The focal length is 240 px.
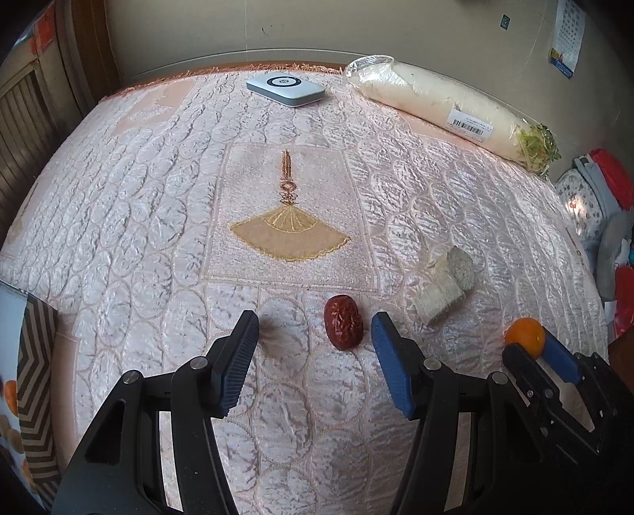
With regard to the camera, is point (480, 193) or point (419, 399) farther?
point (480, 193)

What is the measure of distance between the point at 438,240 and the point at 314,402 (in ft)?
0.449

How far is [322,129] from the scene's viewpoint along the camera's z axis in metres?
0.216

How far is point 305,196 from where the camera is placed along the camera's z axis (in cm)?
17.0

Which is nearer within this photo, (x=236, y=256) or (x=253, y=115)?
(x=236, y=256)

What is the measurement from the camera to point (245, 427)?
98 mm

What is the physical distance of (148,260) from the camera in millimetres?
133

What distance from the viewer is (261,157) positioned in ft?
0.613

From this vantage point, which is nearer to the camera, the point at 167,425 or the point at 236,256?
the point at 167,425

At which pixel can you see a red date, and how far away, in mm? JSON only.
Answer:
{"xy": [343, 328], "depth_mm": 114}

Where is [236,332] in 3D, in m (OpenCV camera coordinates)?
(-0.033, 0.031, 0.097)

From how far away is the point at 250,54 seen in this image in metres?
0.411

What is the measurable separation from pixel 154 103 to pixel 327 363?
37.9cm

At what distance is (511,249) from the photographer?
0.167m

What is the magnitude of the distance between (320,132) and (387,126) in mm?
79

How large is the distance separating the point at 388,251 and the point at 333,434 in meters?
0.115

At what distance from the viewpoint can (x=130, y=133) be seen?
8.03 inches

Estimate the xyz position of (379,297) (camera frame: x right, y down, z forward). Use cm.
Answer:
(3.9, 2.3, 13.8)

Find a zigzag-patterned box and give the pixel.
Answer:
[33,380]
